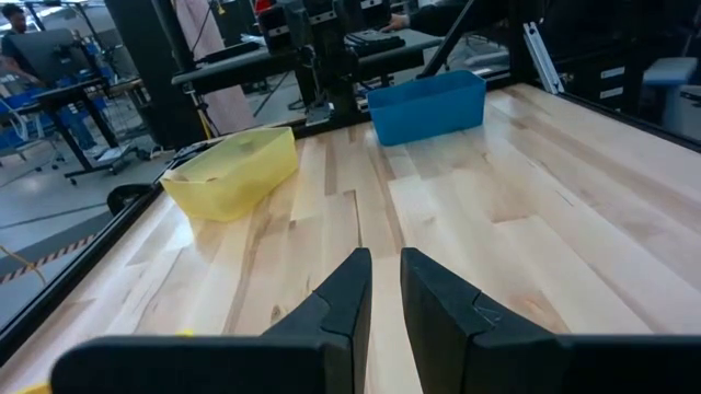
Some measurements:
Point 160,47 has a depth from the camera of three hundred five centimetres.
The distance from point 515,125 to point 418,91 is nineteen centimetres.
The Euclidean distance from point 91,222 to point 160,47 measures one hundred sixty centimetres.
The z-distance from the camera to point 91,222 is two hundred ninety-three centimetres.
